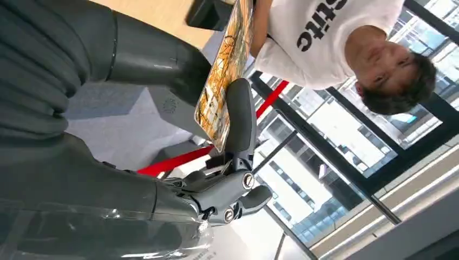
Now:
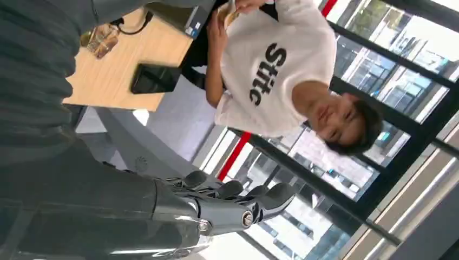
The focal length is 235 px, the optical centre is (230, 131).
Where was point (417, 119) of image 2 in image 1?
[452, 104]
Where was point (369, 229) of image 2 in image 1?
[372, 205]
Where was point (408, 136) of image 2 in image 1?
[437, 122]
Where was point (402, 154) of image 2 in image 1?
[426, 139]
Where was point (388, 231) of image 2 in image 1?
[391, 210]
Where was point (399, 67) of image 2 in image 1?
[446, 46]
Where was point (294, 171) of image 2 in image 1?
[307, 139]
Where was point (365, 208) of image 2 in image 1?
[371, 186]
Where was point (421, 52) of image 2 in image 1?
out of view
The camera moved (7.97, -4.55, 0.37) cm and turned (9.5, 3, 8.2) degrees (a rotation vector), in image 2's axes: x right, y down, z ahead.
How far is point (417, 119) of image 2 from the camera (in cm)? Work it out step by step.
Match in image 1: (452, 104)
Lens distortion: small
Corrected for the turn = (452, 104) rotated by (-9.5, -3, -8.2) degrees = (424, 115)
Parallax in x = 424 - 417 = 7 px, too small to triangulate
Depth ≈ 294.1 cm
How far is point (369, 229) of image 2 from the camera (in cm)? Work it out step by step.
Match in image 1: (372, 205)
Lens distortion: small
Corrected for the turn = (372, 205) rotated by (-9.5, -3, -8.2) degrees = (376, 226)
Parallax in x = 376 - 369 = 7 px, too small to triangulate
Depth ≈ 329.6 cm
